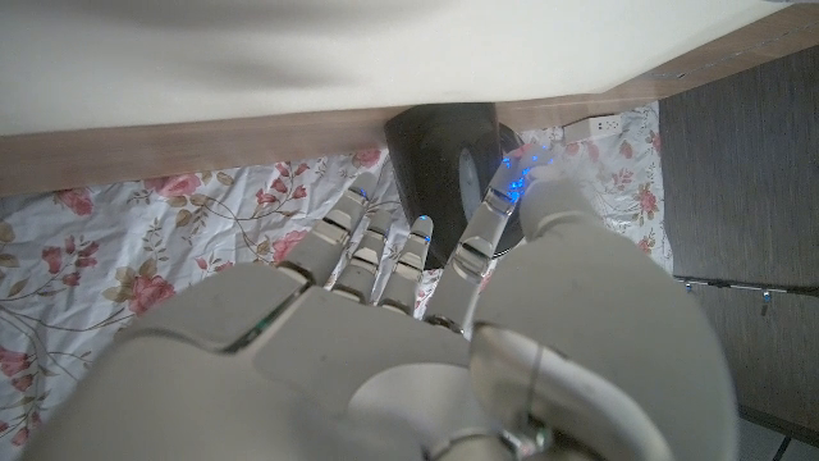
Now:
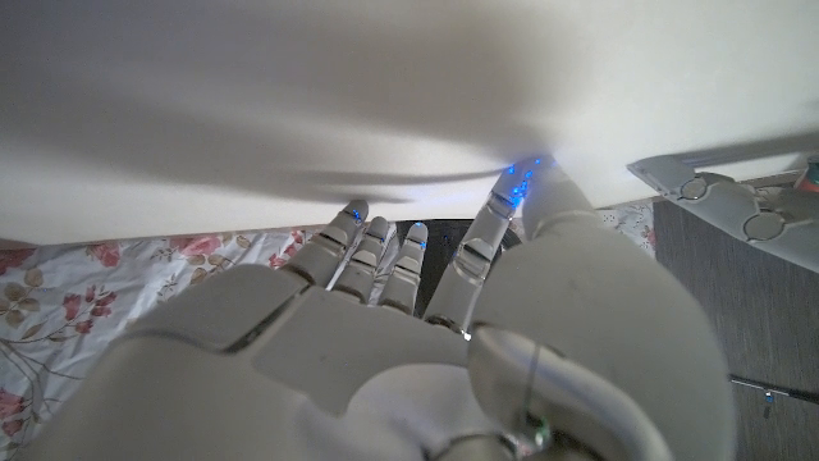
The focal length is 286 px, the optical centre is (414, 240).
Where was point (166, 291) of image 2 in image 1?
[152, 236]
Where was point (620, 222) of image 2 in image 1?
[623, 129]
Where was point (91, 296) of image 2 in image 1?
[71, 247]
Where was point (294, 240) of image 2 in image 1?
[280, 173]
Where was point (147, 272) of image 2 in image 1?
[127, 217]
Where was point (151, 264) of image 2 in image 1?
[129, 208]
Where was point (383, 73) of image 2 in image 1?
out of view
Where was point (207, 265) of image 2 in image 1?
[191, 206]
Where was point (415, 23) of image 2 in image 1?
out of view
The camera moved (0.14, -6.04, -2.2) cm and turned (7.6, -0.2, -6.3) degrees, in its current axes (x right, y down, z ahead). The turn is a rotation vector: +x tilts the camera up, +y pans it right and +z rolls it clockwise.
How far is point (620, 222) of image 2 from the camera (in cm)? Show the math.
Match in image 1: (623, 129)
Lens distortion: small, but non-square pixels can throw off triangulation
Depth by eye ~ 83.3 cm
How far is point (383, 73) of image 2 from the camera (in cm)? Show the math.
Match in image 1: out of view, so can't triangulate
Depth by eye ~ 7.0 cm
